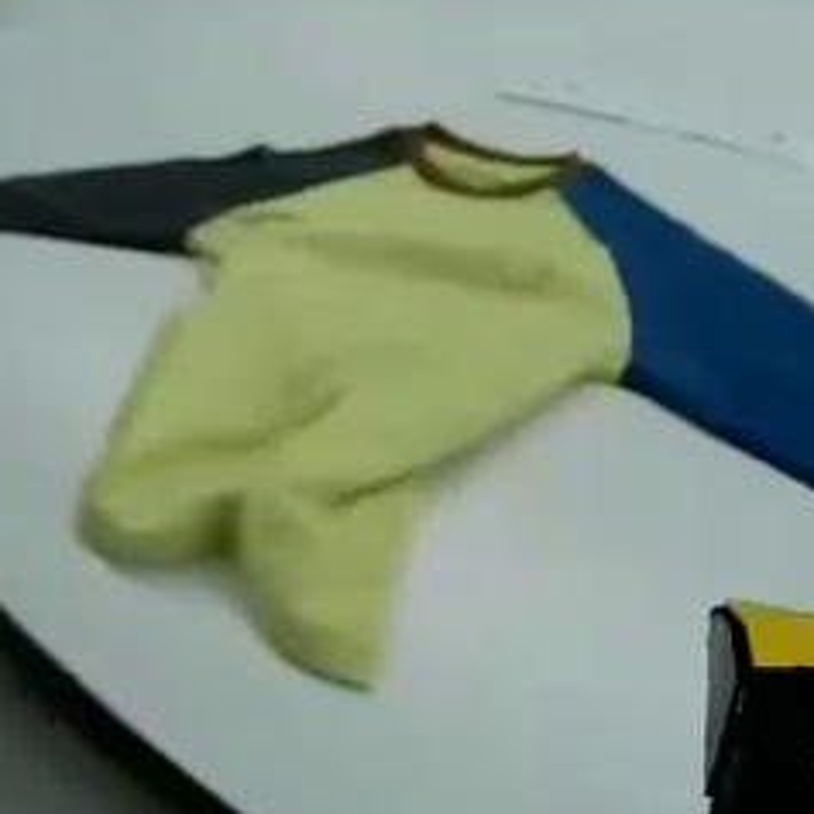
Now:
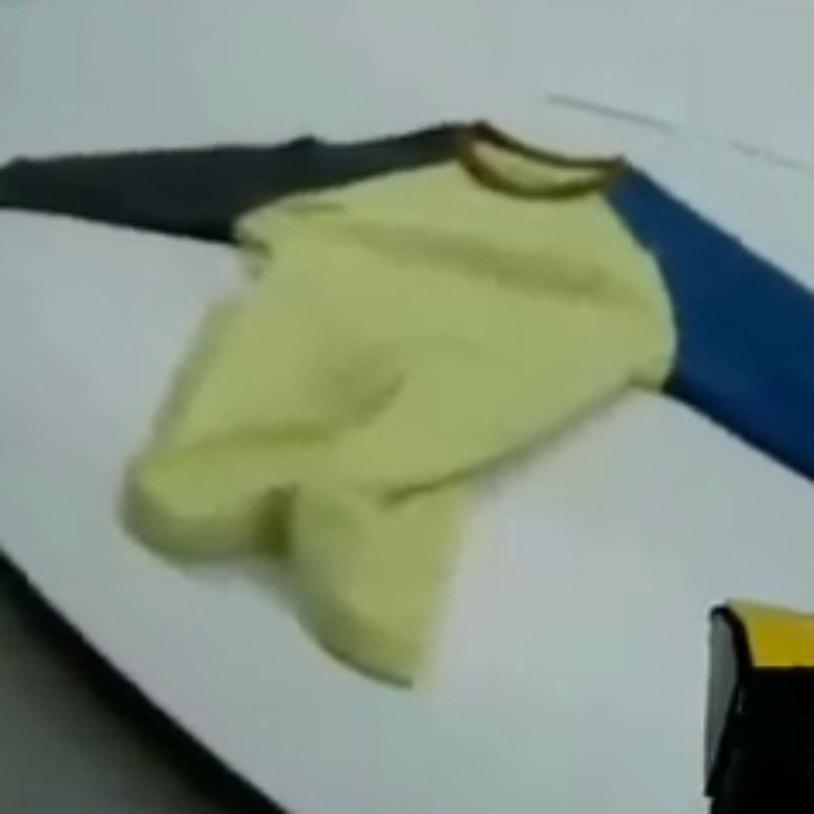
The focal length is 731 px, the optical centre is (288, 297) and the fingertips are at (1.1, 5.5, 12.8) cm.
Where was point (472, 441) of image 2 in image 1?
[421, 441]
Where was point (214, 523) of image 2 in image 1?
[161, 532]
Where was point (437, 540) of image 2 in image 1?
[387, 543]
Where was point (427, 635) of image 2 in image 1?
[381, 637]
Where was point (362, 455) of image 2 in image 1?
[308, 459]
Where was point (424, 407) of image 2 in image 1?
[372, 409]
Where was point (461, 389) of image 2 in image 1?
[412, 390]
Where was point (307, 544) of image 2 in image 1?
[256, 550]
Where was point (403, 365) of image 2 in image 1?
[352, 369]
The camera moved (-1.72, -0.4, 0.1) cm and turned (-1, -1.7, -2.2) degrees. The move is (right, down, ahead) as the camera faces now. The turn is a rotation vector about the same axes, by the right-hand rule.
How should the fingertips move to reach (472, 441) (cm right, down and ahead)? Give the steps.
Same point in image 1: (421, 441)
Lens distortion: too large to triangulate
Estimated depth ≈ 32.9 cm
Right of the camera ≈ 8.6 cm
Down from the camera ≈ 6.7 cm
Offset = (right, down, depth) - fingertips = (8.6, 6.7, 32.9) - (1.1, 5.5, 12.8) = (7.5, 1.2, 20.1) cm
Between the fingers? no
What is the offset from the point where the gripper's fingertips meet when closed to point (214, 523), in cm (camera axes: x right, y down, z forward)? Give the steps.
Same point in image 1: (161, 532)
Lens distortion: too large to triangulate
Estimated depth ≈ 32.2 cm
Right of the camera ≈ -3.4 cm
Down from the camera ≈ 10.3 cm
Offset = (right, down, depth) - fingertips = (-3.4, 10.3, 32.2) - (1.1, 5.5, 12.8) = (-4.5, 4.8, 19.4) cm
Between the fingers? no
